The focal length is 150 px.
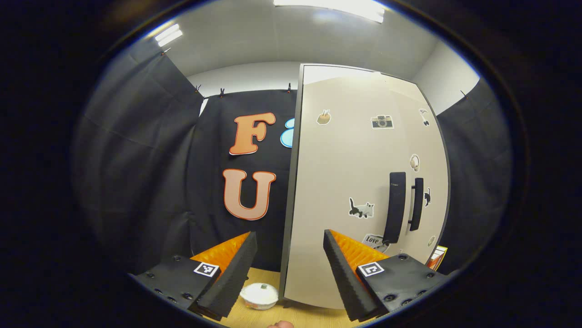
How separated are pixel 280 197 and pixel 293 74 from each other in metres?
1.207

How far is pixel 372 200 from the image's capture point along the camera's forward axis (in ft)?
0.903

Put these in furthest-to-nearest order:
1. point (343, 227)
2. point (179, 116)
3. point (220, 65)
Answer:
point (220, 65)
point (179, 116)
point (343, 227)

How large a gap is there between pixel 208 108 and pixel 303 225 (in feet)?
3.609

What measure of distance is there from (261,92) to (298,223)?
1010 mm

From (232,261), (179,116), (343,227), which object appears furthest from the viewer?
(179,116)

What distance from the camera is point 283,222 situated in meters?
0.742

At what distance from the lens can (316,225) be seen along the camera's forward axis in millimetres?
306

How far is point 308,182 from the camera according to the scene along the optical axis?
1.078ft

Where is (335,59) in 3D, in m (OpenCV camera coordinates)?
(0.616, -1.669, 1.416)

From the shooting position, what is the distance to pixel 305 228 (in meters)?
0.312

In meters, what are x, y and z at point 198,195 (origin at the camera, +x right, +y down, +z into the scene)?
(-0.566, 0.203, 0.754)

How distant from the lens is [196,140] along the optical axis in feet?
2.634

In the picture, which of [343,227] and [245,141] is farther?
[245,141]

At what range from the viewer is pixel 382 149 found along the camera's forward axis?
28.5cm

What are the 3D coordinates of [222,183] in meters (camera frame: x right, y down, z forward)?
(-0.407, 0.113, 0.797)

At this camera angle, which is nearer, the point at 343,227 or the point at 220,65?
the point at 343,227

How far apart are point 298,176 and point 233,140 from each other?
2.179 ft

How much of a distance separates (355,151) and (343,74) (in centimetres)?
35.4

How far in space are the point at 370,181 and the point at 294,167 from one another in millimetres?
180

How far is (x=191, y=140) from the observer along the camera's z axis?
2.591 ft

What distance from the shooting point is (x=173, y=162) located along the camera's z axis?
65.1 centimetres

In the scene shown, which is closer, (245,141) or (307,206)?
(307,206)
